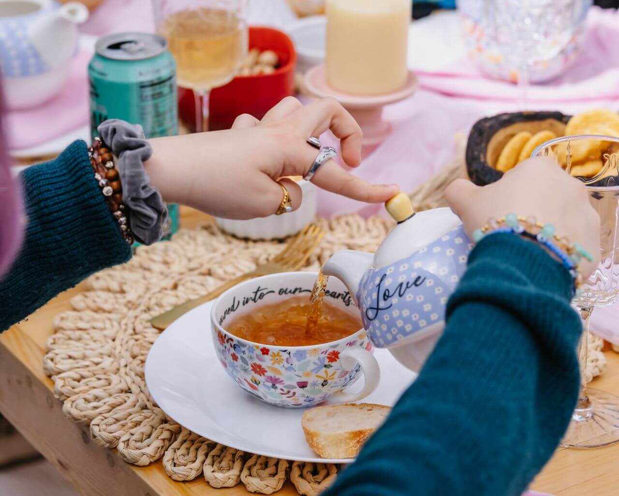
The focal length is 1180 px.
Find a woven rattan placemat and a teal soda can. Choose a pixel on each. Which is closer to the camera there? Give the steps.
Woven rattan placemat: pixel (126, 340), depth ≈ 79.0 cm
Teal soda can: pixel (136, 88), depth ≈ 87.6 cm
Depths: 79.0 < 87.6
Answer: woven rattan placemat
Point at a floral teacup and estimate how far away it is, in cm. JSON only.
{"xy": [294, 361], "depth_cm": 68.2}
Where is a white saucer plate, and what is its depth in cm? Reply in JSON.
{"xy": [231, 406], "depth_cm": 71.6}
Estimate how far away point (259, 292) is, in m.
0.747
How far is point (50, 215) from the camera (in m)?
0.687
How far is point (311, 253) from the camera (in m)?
0.884
